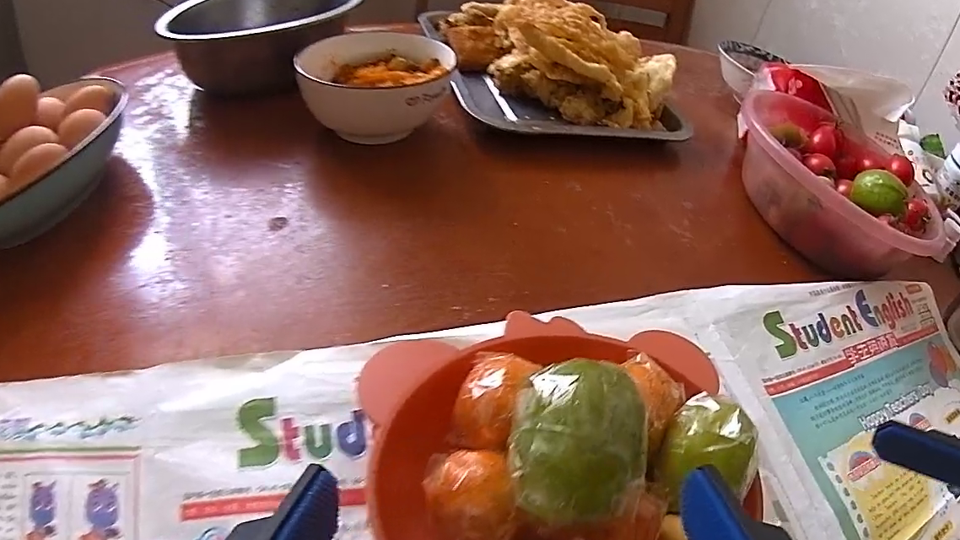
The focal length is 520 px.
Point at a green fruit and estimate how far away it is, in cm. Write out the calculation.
Pixel: (580, 430)
Endpoints: (575, 359), (579, 521)
Span in the image = √((579 − 575)² + (521 − 359)²) = 162 px
Actual span ≈ 4.9 cm
Distance from the camera = focal length × actual span / span in the image = 520 × 4.9 / 162 = 15.7 cm
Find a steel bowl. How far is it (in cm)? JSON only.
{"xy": [238, 38], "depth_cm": 29.5}
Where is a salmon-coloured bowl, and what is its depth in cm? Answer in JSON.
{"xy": [412, 380], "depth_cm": 20.0}
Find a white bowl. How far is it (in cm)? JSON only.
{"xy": [360, 114], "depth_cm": 30.4}
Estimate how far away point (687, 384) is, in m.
0.224
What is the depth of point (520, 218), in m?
0.318
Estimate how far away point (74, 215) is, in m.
0.256
